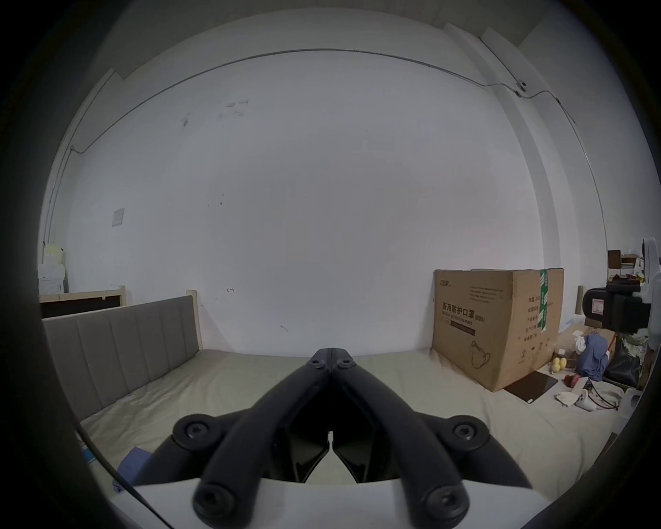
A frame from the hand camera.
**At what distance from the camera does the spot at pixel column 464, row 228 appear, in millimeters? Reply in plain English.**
From the lens, the spot at pixel column 464, row 228 is about 1116 mm away.

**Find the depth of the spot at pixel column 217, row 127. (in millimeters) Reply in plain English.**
Seen from the camera, the spot at pixel column 217, row 127 lies at a depth of 1104 mm.

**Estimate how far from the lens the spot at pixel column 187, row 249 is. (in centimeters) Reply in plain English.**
From the lens, the spot at pixel column 187, row 249 is about 107.7 cm away.

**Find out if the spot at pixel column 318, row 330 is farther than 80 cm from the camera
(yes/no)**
Yes.

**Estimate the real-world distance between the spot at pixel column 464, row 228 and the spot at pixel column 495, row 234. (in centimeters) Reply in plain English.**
The vector from the spot at pixel column 464, row 228 to the spot at pixel column 495, row 234 has a length of 32.9 cm.

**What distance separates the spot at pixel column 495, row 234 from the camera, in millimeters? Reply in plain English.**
The camera is separated from the spot at pixel column 495, row 234 by 1116 mm.

